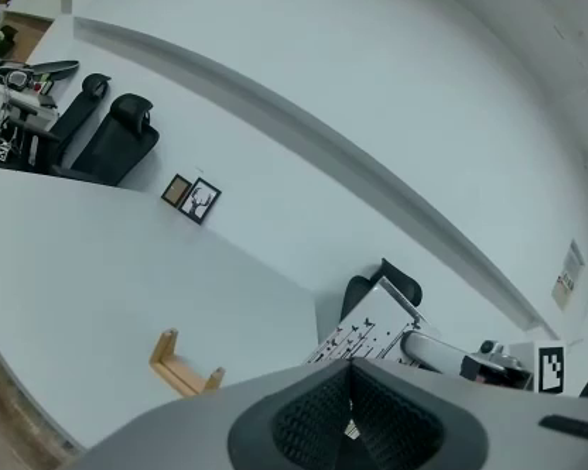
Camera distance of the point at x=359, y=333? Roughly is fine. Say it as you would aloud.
eighteen centimetres

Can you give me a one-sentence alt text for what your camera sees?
A tilted view of a white table with a small wooden stand, two framed pictures and black office chairs around it.

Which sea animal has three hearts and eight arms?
An octopus

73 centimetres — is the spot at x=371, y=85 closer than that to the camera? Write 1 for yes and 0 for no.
0

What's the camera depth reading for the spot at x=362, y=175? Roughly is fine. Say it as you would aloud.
one hundred six centimetres

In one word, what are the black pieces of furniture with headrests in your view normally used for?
Sitting

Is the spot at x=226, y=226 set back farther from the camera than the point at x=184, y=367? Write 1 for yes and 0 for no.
1

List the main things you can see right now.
Wooden stand, picture frames, black chairs, white table, gripper

